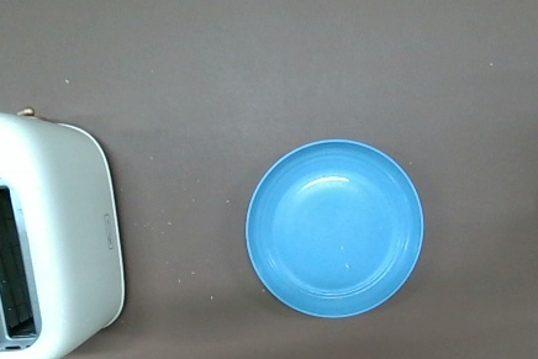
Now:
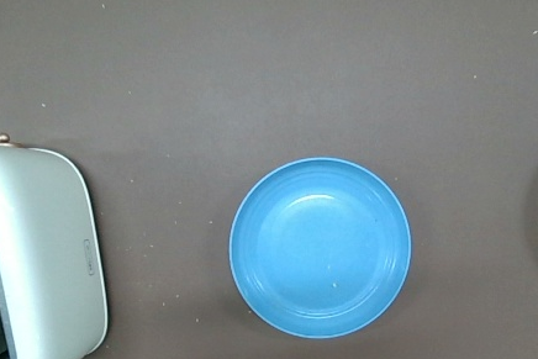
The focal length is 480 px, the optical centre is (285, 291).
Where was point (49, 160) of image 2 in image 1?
[73, 135]
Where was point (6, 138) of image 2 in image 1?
[31, 112]
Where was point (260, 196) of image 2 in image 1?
[278, 177]
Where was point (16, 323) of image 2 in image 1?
[42, 290]
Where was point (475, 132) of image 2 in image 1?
[490, 119]
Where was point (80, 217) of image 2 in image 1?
[102, 192]
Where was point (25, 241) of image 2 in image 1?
[52, 210]
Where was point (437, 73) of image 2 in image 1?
[454, 59]
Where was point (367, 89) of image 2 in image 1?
[385, 74]
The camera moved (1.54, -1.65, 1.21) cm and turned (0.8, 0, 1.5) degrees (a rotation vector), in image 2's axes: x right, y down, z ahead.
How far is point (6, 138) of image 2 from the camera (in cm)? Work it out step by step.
In image 1: (31, 112)
Lens distortion: small
Without the rotation = (31, 112) rotated by (-0.8, 0, -1.5) degrees = (28, 126)
Shift in x = 28 - 6 = 22 px
Pixels from centre = 28 - 285 = -257 px
Depth = (focal length * move right - pixels from centre * move ahead) / shift = (480 * 1.54 - (-257) * 1.21) / 22 = (739.2 - (-310.97)) / 22 = 1050.17 / 22 = 47.7 cm
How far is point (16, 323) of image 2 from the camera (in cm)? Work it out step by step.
In image 1: (42, 290)
Lens distortion: small
Without the rotation = (42, 290) rotated by (-0.8, 0, -1.5) degrees = (42, 303)
Shift in x = 42 - 16 = 26 px
Pixels from centre = 42 - 285 = -243 px
Depth = (focal length * move right - pixels from centre * move ahead) / shift = (480 * 1.54 - (-243) * 1.21) / 26 = (739.2 - (-294.03)) / 26 = 1033.23 / 26 = 39.7 cm
